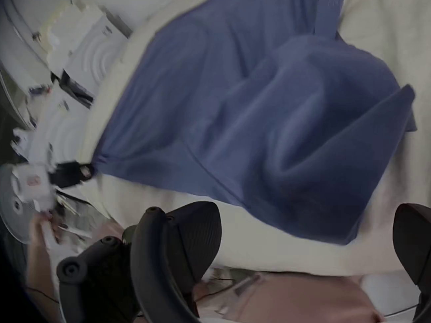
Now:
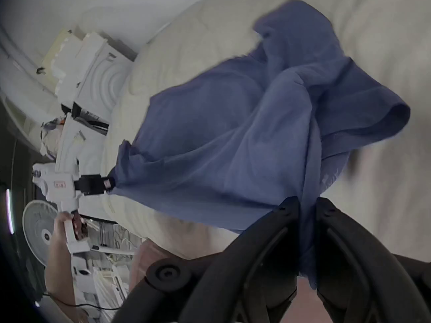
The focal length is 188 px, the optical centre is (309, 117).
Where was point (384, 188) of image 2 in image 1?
out of view
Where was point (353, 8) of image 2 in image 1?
out of view
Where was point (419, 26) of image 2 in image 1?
out of view
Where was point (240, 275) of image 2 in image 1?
on the gripper
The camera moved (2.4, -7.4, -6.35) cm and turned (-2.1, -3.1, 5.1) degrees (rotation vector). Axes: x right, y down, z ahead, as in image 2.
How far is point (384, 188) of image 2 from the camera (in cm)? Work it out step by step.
Same point in image 1: out of view, so can't triangulate
Depth ≈ 18.2 cm
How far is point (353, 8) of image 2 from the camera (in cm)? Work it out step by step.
Same point in image 1: out of view, so can't triangulate
Depth ≈ 28.4 cm
